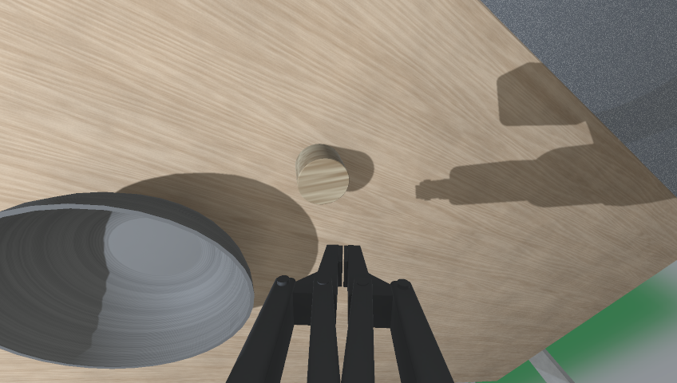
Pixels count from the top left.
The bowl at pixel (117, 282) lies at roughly 21.5 cm from the camera.
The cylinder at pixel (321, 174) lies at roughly 17.5 cm from the camera.
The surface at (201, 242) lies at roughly 21.6 cm from the camera.
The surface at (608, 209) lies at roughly 33.5 cm from the camera.
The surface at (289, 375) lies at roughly 40.1 cm from the camera.
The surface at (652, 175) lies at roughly 31.5 cm from the camera.
